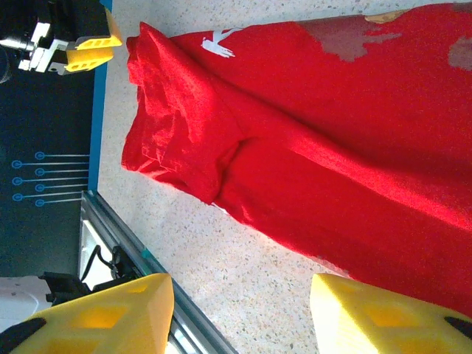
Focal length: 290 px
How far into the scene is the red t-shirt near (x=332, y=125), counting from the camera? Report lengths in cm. Relative to the camera, the red t-shirt sits at a depth of 20.9 cm.
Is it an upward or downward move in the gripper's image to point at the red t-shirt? To point straight at the red t-shirt, the robot's hand shifts in its camera picture up.
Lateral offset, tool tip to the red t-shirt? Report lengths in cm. I need to move sideways to line up with the red t-shirt, and the move is 6.7 cm to the right.
